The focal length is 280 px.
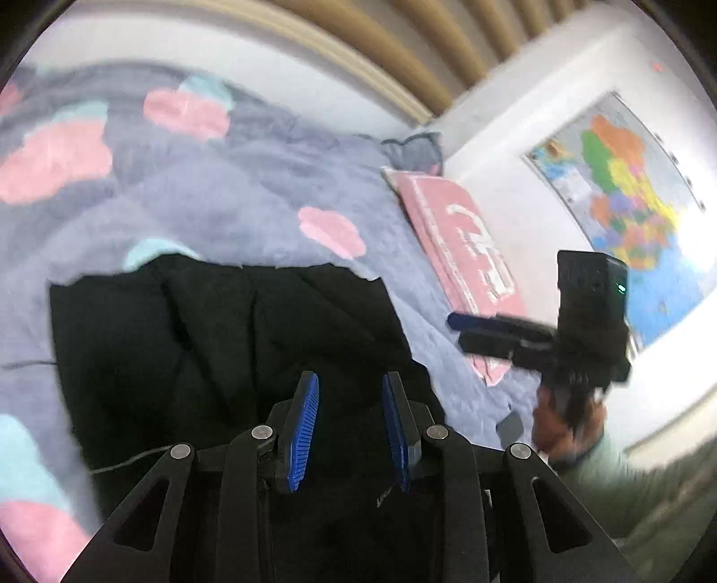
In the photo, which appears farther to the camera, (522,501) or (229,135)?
(229,135)

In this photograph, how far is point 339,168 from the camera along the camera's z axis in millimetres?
699

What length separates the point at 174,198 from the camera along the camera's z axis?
1.063 ft

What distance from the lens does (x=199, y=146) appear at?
40.0 centimetres

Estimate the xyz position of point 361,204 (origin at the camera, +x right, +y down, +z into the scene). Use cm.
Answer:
(2.2, -26.1, 68.6)

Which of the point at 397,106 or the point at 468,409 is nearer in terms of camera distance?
the point at 468,409

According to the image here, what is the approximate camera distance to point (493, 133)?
0.832 metres

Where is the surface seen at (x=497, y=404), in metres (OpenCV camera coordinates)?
(0.391, 0.269, 0.650)

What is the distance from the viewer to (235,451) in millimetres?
68

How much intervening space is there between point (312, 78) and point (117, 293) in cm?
77.0

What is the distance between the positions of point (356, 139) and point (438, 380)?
2.565 ft

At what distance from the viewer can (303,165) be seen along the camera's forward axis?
1.934 feet

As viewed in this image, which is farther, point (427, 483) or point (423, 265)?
point (423, 265)

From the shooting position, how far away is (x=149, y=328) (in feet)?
0.706

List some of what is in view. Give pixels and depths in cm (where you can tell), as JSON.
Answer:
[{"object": "garment", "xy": [224, 341]}, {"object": "bedspread", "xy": [251, 189], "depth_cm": 44.1}]

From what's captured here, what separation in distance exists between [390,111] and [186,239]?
0.877 m

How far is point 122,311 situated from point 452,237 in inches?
32.11

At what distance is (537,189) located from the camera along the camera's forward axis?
0.860 m
